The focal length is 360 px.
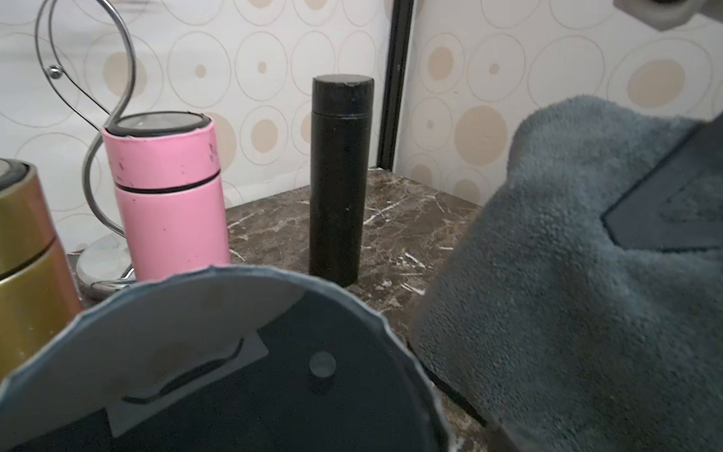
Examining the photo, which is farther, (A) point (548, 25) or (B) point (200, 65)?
(A) point (548, 25)

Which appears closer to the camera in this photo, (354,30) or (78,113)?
(78,113)

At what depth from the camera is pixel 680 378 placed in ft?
0.427

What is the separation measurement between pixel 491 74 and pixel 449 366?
2.113 ft

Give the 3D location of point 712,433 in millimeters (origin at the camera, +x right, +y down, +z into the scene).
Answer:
(103, 58, 125)

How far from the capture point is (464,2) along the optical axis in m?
0.699

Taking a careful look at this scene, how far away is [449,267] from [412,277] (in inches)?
11.92

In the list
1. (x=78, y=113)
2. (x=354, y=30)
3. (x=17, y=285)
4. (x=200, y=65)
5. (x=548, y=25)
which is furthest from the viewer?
(x=354, y=30)

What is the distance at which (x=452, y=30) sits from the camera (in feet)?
2.391

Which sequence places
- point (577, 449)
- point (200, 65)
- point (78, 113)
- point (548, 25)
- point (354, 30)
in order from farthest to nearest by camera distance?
point (354, 30) → point (548, 25) → point (200, 65) → point (78, 113) → point (577, 449)

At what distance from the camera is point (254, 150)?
657 mm

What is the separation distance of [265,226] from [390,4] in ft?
1.673

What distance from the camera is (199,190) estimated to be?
7.82 inches

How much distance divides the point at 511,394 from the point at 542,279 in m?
0.045

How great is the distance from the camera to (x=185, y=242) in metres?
0.203

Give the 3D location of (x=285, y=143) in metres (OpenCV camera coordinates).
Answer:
(-0.154, -0.151, 0.699)

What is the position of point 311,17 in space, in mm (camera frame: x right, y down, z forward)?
(-93, -349, 646)

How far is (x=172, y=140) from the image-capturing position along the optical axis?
0.180 meters

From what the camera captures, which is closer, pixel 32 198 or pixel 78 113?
pixel 32 198

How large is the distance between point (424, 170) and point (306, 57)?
0.350m

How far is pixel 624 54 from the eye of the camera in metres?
0.572

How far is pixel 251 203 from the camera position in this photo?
0.627 m

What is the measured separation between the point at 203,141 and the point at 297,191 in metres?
0.496
